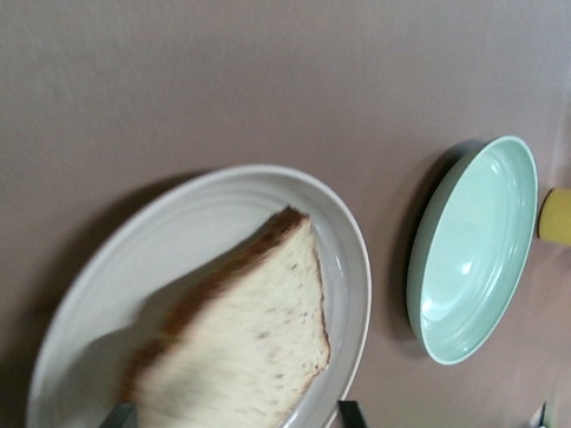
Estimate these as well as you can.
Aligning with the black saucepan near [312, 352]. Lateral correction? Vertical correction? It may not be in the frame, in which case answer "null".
null
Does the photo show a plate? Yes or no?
Yes.
